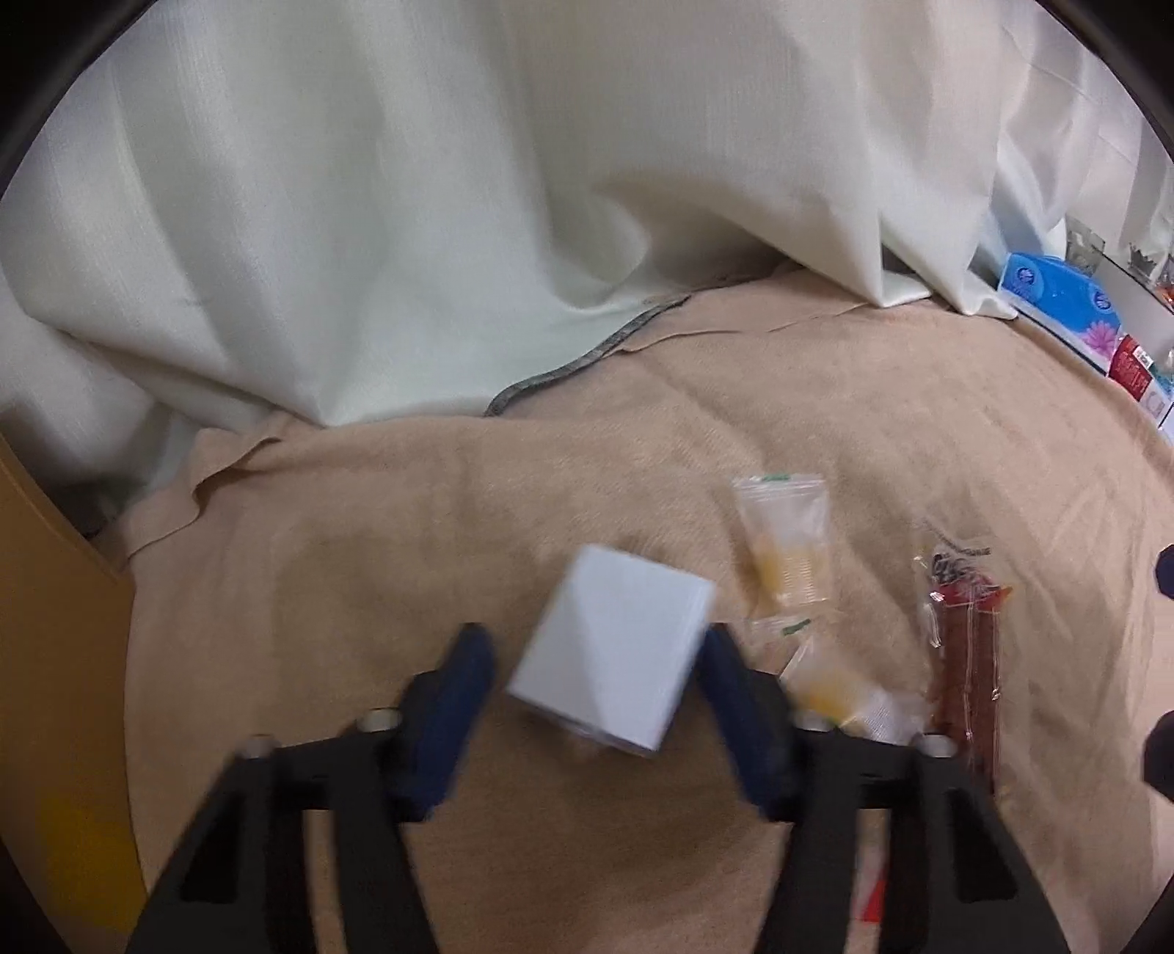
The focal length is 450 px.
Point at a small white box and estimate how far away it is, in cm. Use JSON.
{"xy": [605, 664], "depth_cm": 10.0}
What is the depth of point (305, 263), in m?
0.143
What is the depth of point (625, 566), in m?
0.114
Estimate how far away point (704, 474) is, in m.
0.161
